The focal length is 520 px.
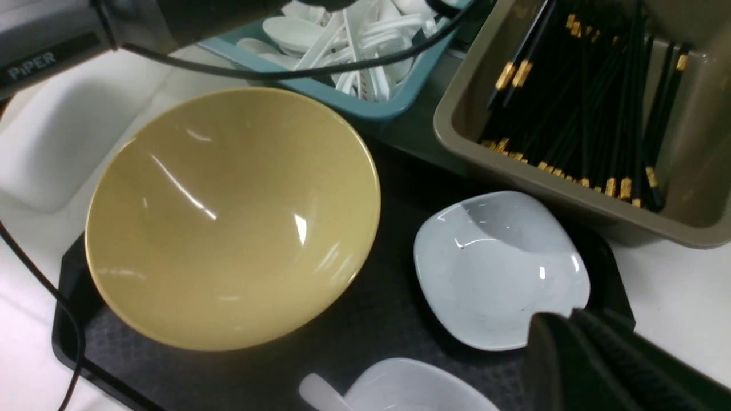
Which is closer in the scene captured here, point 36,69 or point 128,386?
point 36,69

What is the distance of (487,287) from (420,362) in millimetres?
84

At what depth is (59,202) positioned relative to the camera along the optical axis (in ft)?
1.581

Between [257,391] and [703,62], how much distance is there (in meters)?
0.532

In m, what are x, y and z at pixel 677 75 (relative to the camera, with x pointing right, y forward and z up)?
(0.302, 0.523, 0.141)

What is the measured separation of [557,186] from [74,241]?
425 millimetres

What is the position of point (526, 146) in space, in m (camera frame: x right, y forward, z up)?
(0.142, 0.491, 0.065)

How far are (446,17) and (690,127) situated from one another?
0.837ft

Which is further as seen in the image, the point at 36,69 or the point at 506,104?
the point at 506,104

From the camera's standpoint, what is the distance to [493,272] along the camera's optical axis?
442 millimetres

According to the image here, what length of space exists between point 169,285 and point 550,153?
353mm

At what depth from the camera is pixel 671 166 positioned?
0.484 meters

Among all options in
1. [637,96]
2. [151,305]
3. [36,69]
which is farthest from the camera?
[637,96]

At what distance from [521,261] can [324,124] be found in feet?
0.668

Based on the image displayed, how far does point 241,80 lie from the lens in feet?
1.824

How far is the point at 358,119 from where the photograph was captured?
1.539 ft

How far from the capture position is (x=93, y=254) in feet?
1.242

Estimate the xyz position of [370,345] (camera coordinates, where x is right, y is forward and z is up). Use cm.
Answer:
(-0.4, 42.4, -10.7)

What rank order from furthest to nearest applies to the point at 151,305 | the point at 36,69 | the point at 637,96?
1. the point at 637,96
2. the point at 151,305
3. the point at 36,69

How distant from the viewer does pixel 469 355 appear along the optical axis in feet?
1.363

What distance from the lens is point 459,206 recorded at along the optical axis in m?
0.444

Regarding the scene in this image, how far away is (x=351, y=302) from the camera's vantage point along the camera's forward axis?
17.35 inches
